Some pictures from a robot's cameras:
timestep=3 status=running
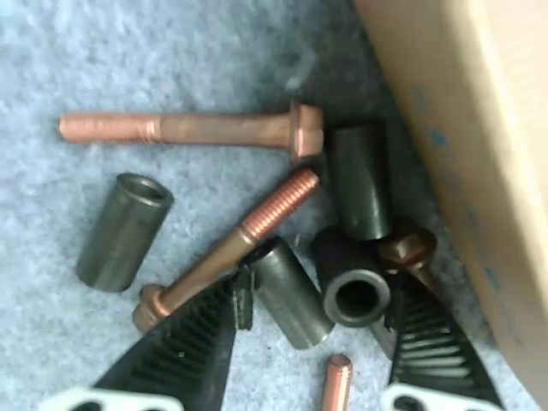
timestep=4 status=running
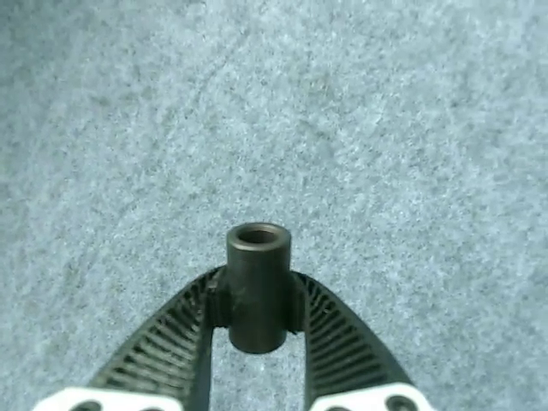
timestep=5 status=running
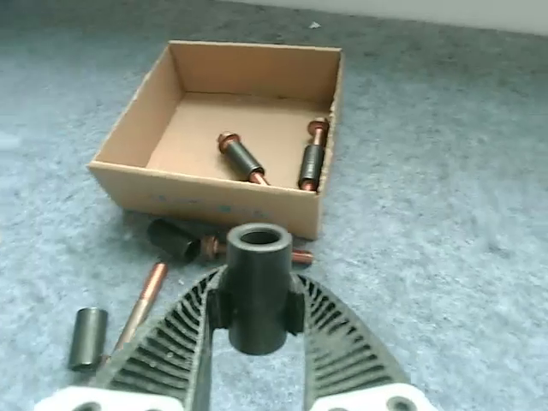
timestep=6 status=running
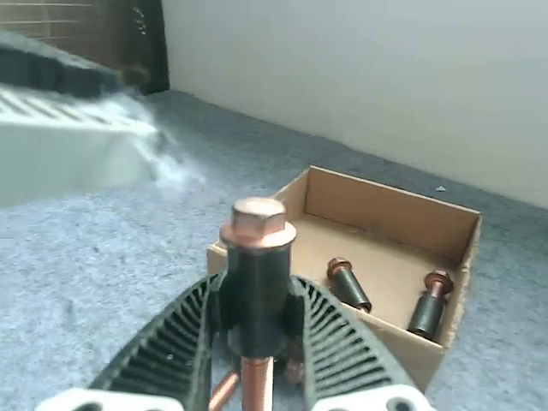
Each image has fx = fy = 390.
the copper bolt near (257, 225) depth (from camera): 102 millimeters
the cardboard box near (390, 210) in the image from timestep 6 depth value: 336 millimeters
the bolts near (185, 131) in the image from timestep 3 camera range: 102 millimeters
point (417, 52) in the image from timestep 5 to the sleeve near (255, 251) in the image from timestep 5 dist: 351 millimeters
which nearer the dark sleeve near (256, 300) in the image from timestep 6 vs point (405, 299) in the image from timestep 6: The dark sleeve near (256, 300) in the image from timestep 6
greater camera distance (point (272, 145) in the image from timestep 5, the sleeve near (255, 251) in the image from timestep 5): Point (272, 145) in the image from timestep 5
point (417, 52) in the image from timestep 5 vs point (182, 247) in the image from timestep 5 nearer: Point (182, 247) in the image from timestep 5
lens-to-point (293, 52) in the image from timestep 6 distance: 527 millimeters
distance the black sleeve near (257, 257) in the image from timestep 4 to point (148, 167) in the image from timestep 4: 119 millimeters
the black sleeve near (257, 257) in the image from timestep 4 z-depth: 104 millimeters
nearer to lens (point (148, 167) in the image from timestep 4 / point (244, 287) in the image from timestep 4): Point (244, 287) in the image from timestep 4
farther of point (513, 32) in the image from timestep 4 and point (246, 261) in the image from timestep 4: Point (513, 32) in the image from timestep 4
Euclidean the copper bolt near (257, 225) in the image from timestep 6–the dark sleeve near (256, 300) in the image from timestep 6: 22 millimeters
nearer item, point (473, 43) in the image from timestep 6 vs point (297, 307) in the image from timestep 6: Point (297, 307) in the image from timestep 6
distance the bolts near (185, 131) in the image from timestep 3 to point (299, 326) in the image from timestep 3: 67 millimeters
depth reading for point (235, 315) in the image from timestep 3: 109 millimeters
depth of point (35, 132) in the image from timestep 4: 215 millimeters
